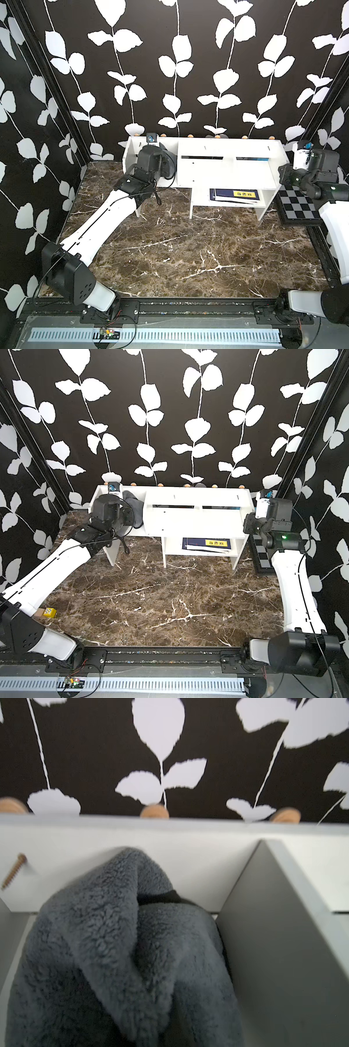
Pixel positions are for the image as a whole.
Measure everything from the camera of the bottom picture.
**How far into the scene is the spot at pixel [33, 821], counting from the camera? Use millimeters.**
97 millimeters.

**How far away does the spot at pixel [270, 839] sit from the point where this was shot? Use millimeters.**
124 millimeters.

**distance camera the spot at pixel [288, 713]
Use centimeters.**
32.1 centimeters.

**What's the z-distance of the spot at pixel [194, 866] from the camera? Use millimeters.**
132 millimeters.

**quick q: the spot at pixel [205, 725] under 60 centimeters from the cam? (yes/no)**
Yes.

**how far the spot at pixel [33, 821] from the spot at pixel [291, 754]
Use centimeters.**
42.7 centimeters.

